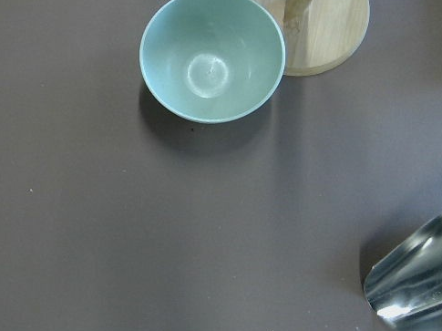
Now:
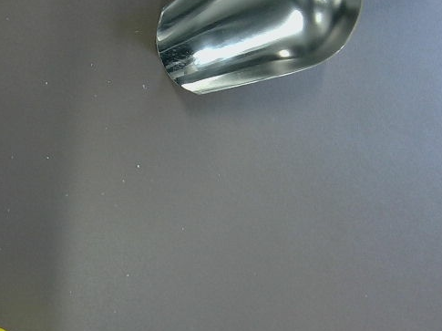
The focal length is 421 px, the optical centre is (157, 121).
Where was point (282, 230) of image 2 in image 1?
out of view
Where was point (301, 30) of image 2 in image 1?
out of view
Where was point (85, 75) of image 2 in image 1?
[304, 321]
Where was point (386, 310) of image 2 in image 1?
out of view
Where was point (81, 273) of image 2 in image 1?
out of view
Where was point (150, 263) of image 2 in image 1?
out of view
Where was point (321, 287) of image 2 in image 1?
out of view
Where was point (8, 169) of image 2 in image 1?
out of view
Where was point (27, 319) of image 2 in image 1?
out of view
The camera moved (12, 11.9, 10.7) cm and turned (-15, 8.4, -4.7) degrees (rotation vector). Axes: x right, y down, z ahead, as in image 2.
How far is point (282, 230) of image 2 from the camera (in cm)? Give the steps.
In image 1: out of view, so can't triangulate
Depth by eye ≈ 34.5 cm
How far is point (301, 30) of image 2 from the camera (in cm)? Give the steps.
In image 1: out of view, so can't triangulate
Depth by eye ≈ 31.2 cm
